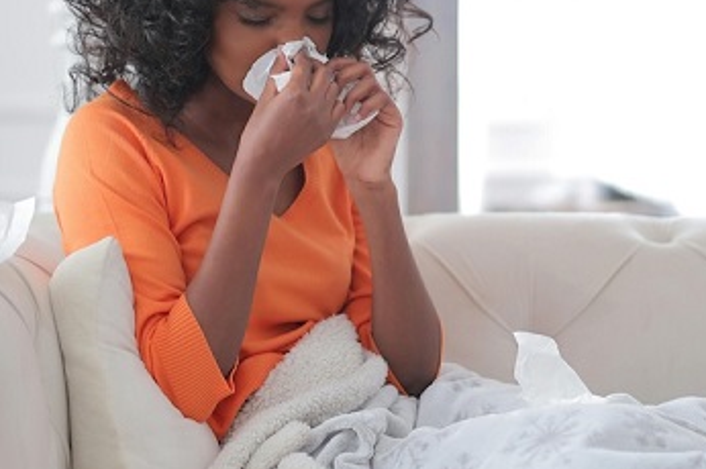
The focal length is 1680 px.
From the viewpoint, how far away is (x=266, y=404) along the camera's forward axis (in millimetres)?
1639

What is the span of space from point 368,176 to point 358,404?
0.26 m

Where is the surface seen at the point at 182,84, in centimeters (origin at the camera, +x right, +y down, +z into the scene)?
(-18, -16, 174)

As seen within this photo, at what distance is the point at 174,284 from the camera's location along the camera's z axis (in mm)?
1621

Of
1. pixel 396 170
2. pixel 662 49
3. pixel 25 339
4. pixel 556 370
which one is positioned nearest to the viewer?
pixel 25 339

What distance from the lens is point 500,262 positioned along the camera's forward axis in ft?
6.64

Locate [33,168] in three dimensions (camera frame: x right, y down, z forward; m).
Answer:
(-0.57, -0.12, 3.00)

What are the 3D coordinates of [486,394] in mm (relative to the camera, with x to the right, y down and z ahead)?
(136, 162, 1707)

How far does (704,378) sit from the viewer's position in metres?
1.97

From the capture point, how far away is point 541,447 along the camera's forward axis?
141 cm

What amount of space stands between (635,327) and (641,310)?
2cm

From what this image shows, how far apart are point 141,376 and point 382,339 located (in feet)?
1.17

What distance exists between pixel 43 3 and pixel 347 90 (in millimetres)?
1428

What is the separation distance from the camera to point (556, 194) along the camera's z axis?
4.28 meters

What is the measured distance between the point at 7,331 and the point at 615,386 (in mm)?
844

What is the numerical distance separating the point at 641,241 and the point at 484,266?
200mm

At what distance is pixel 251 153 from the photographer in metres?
1.61

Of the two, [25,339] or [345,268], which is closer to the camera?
[25,339]

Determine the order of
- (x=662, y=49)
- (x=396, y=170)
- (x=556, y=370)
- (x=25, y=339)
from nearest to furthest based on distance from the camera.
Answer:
(x=25, y=339), (x=556, y=370), (x=396, y=170), (x=662, y=49)

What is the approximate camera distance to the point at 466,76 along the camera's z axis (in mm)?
3930

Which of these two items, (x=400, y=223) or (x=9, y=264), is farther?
(x=400, y=223)

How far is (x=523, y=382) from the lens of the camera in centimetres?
175
